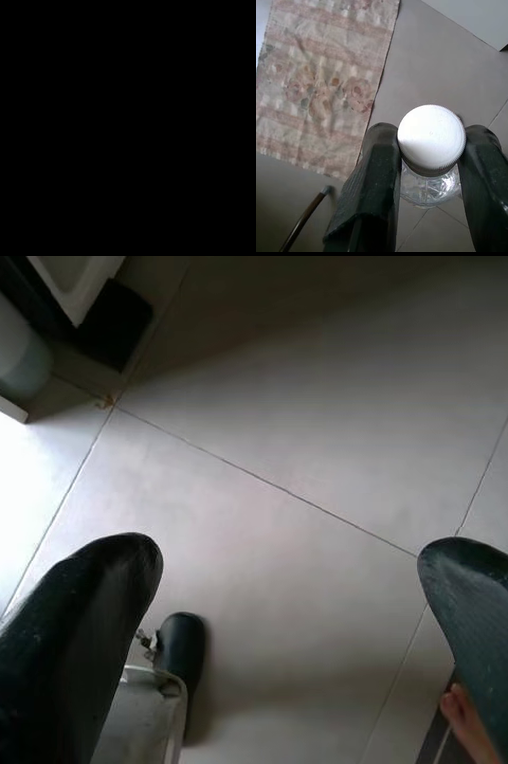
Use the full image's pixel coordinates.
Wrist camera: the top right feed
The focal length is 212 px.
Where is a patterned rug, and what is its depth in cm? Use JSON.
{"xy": [318, 79], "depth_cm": 66.3}
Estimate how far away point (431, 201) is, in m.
0.117
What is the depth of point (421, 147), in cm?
7.8
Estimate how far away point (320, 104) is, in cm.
66.8
